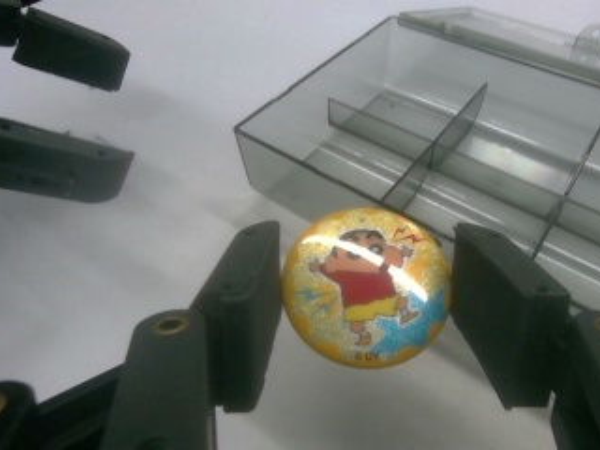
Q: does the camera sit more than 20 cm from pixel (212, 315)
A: No.
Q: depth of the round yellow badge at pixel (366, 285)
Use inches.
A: Approximately 3.4 in.
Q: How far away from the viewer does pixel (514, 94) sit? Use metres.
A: Approximately 0.206 m.
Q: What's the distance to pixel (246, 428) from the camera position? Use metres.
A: Approximately 0.138 m.
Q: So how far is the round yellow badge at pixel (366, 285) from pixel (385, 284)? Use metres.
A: Approximately 0.004 m.
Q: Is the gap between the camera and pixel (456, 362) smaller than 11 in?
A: Yes.
